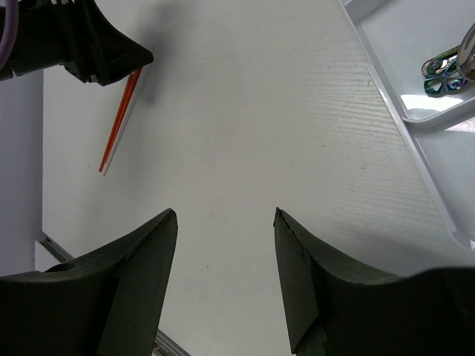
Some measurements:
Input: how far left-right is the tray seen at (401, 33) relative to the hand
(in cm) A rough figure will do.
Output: For the tray seen at (401, 33): 13 cm right.
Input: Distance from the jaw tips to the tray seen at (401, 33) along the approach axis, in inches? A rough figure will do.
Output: Around 5 in to go.
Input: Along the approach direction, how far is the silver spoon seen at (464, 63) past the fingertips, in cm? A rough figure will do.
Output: Around 7 cm to go.
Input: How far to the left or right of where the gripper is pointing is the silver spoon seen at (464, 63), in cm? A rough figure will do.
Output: Approximately 13 cm right.
